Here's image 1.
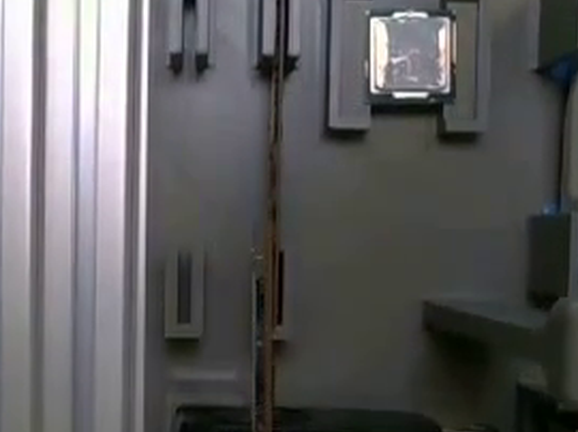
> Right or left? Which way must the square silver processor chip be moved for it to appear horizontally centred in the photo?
left
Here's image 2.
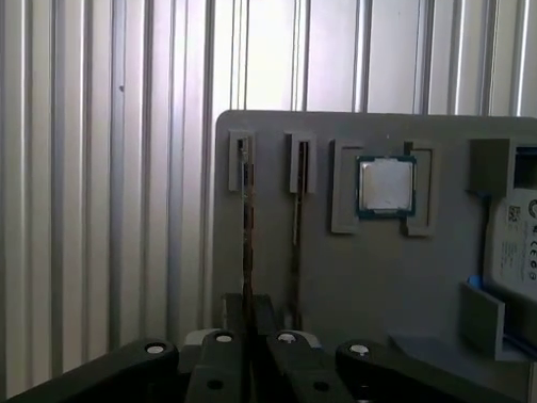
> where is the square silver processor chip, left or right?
right
